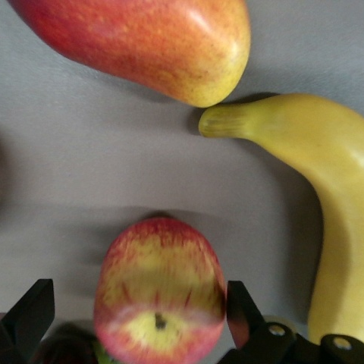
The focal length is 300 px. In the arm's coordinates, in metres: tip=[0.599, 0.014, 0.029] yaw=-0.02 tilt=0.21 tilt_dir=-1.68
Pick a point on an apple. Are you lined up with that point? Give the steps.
Apple: at (160, 292)
Where the gripper would land: (140, 296)
Offset right in the image ≈ 0.013 m
Offset up in the image ≈ 0.023 m
Image right, in the arm's axes = (cos(yaw), sin(yaw)) = (cos(-0.02), sin(-0.02)) = (1.000, -0.020)
Image up, in the arm's axes = (-sin(yaw), cos(yaw)) = (0.020, 1.000)
Move = offset right · image right + offset up · image up = 0.013 · (1.000, -0.020) + 0.023 · (0.020, 1.000) = (0.013, 0.023) m
New position = tip + move = (0.599, 0.014) + (0.013, 0.023) = (0.612, 0.037) m
Distance to move = √(0.013² + 0.023²) = 0.026 m
Lined up (within 0.02 m)? 0.026 ≥ 0.02, so no
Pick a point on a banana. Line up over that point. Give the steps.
Banana: at (349, 220)
Where the gripper would land: (140, 296)
Offset right in the image ≈ 0.109 m
Offset up in the image ≈ 0.045 m
Image right, in the arm's axes = (cos(yaw), sin(yaw)) = (cos(-0.02), sin(-0.02)) = (1.000, -0.020)
Image up, in the arm's axes = (-sin(yaw), cos(yaw)) = (0.020, 1.000)
Move = offset right · image right + offset up · image up = 0.109 · (1.000, -0.020) + 0.045 · (0.020, 1.000) = (0.110, 0.043) m
New position = tip + move = (0.599, 0.014) + (0.110, 0.043) = (0.709, 0.057) m
Distance to move = √(0.110² + 0.043²) = 0.118 m
Lined up before moving (within 0.02 m)? 0.118 ≥ 0.02, so no
